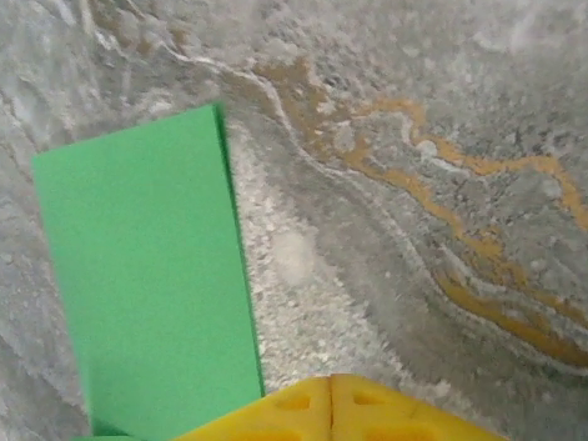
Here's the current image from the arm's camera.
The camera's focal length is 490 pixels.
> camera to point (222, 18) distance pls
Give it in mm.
107 millimetres
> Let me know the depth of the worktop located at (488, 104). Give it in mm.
71 millimetres
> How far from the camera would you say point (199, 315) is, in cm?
13.1 centimetres
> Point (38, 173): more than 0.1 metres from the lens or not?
Yep
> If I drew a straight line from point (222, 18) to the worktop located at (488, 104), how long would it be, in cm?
6.4 centimetres
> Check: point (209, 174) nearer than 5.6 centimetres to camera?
Nope
